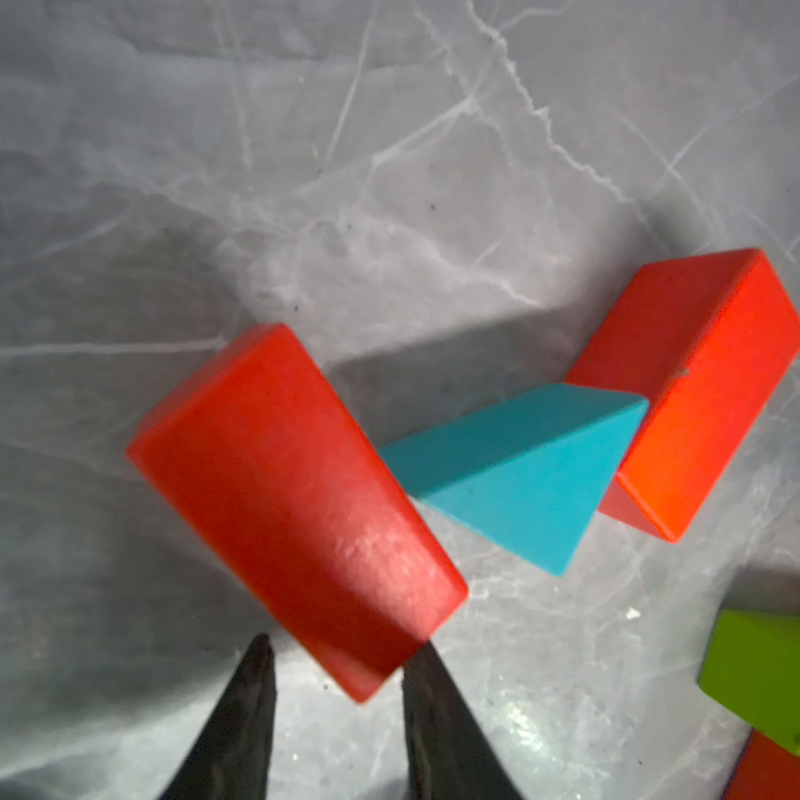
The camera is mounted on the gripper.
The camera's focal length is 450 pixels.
How far away does the light blue block located at (517, 468) sit from the point where this was shot? Answer in cm. Reply in plain English.
It's about 8.4 centimeters away.
How far left or right should I steer the arm to line up with the light blue block located at (517, 468)? Answer in cm. Reply in plain English.
Maybe 3.1 centimeters right.
how far to strafe and how far to raise or lower to aim at the small red block located at (251, 448)
Answer in cm. Reply in plain English.
Slide 1.6 centimeters left and 5.2 centimeters up.
My hand camera: how far up or down to the light blue block located at (517, 468) from my aim? Answer in cm. Reply in plain English.
You need 4.0 centimeters up.
